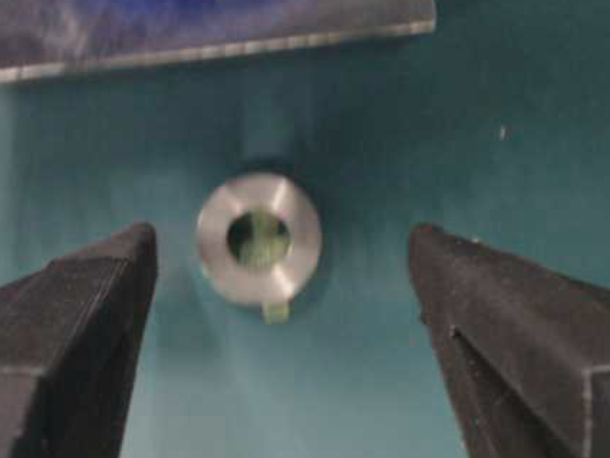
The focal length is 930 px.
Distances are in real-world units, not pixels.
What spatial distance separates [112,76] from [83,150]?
1.5cm

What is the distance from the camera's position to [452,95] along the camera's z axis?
18.0 centimetres

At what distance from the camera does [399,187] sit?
180 mm

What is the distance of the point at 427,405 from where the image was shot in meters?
0.183

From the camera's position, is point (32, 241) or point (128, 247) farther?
point (32, 241)

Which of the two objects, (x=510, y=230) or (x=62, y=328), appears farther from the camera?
(x=510, y=230)

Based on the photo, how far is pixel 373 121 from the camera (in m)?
0.179

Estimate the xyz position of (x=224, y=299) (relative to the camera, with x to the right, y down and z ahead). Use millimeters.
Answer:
(-15, 13, 178)

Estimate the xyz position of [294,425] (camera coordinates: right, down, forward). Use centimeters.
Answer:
(-0.2, 3.8, 18.1)

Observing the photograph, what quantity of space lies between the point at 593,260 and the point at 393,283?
0.039 m

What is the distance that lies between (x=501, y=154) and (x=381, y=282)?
3.4cm

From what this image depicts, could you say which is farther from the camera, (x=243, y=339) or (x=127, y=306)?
(x=243, y=339)

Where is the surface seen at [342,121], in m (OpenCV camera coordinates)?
(0.007, -0.020, 0.178)

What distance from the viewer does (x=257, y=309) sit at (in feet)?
0.585

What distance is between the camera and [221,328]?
17.8 centimetres

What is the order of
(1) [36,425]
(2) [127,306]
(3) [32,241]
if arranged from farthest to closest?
1. (3) [32,241]
2. (2) [127,306]
3. (1) [36,425]

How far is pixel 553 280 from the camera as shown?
0.397ft

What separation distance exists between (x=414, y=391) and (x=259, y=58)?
0.071m

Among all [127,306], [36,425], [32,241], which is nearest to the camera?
[36,425]

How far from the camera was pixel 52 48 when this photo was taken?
0.148 m

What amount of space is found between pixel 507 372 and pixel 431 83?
7.6cm

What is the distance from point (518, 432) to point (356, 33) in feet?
0.228

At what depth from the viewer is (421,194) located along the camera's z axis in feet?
0.593
